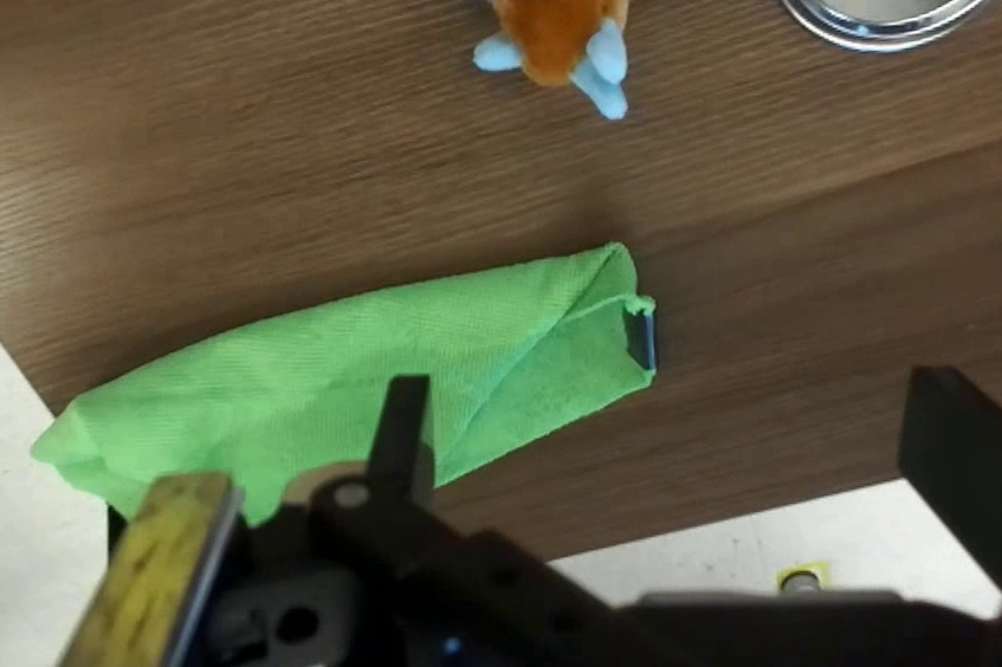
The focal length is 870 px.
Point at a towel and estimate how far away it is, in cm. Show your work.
Location: (324, 364)
Edges: (44, 463), (653, 337)
Apparent size = √((653 − 44)² + (463 − 337)²) = 622 px
Actual size ≈ 26.9 cm
Distance from the camera = focal length × actual size ÷ apparent size = 870 × 26.9 ÷ 622 = 37.6 cm
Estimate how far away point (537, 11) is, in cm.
25.6
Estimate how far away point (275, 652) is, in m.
0.114
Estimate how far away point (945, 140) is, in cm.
32.4
